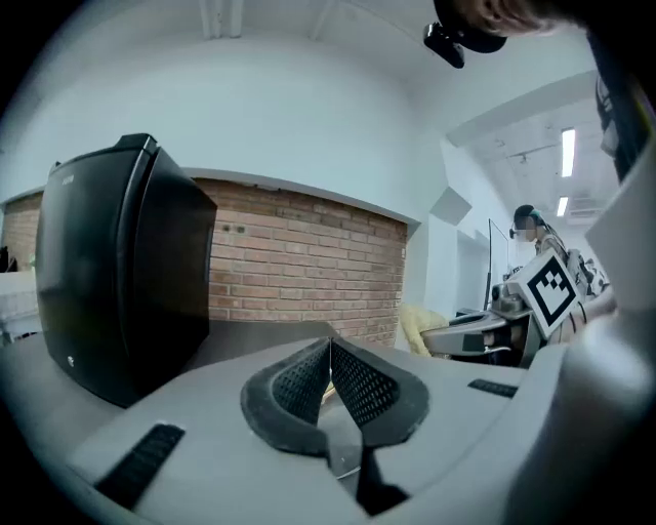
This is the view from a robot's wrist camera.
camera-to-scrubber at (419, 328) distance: 16.1 cm
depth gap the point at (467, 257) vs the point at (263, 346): 79.9 cm
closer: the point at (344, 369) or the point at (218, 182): the point at (344, 369)
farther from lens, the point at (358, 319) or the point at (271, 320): the point at (358, 319)
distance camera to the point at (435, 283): 90.9 cm
